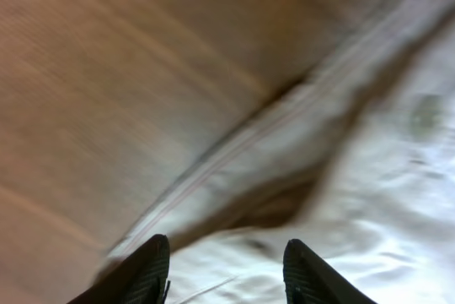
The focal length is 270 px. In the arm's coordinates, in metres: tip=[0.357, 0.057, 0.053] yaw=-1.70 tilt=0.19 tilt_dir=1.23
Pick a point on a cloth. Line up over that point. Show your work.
Cloth: at (388, 116)
Where the gripper would land: (247, 170)
Error right in the picture ~ 0.064 m
Error up in the picture ~ 0.035 m
Picture right, in the arm's axes = (cos(yaw), sin(yaw)) = (cos(-1.70), sin(-1.70)) = (-0.129, -0.992)
Picture up, in the arm's axes = (-sin(yaw), cos(yaw)) = (0.992, -0.129)
Move = error right * picture right + error up * picture up = 0.064 * (-0.129, -0.992) + 0.035 * (0.992, -0.129) = (0.026, -0.068) m
Target = tip + move = (0.357, 0.057) + (0.026, -0.068) = (0.383, -0.011) m
Distance to move = sqrt(0.026**2 + (-0.068)**2) = 0.073 m
Lined up before the move (within 0.02 m)? 0.073 >= 0.02, so no
